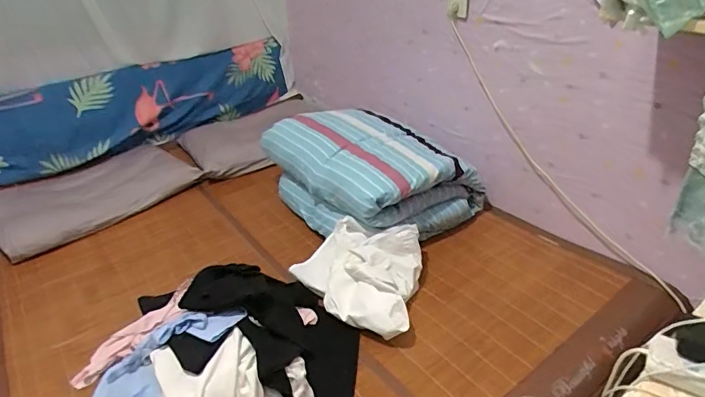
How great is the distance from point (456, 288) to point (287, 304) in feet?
1.633

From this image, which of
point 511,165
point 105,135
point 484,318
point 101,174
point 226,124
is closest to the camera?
point 484,318

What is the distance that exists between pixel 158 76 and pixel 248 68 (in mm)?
493

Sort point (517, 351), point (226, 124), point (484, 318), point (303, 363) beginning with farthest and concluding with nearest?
1. point (226, 124)
2. point (484, 318)
3. point (517, 351)
4. point (303, 363)

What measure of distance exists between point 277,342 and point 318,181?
61.6 centimetres

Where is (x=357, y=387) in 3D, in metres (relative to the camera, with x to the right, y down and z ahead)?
(0.012, 0.441, 1.073)

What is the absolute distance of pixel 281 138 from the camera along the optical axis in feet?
5.434

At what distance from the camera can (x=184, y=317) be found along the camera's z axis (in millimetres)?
1020

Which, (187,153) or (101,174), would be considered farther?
(187,153)

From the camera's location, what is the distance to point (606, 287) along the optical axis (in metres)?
1.301

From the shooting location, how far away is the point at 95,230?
1.699 meters

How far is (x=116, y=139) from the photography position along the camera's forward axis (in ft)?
6.854

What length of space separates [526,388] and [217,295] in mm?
737

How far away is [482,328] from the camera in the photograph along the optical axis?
3.998 ft

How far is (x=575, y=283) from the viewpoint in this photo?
133.8 cm

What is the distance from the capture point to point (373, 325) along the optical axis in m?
1.163

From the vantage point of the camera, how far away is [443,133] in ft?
5.754

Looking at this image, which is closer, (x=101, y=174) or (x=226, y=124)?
(x=101, y=174)

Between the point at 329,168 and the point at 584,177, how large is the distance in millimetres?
816

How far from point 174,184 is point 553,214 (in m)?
1.437

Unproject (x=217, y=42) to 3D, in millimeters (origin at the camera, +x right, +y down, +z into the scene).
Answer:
(-632, -734, 2161)

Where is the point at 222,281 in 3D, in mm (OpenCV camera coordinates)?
(-314, 201, 1113)
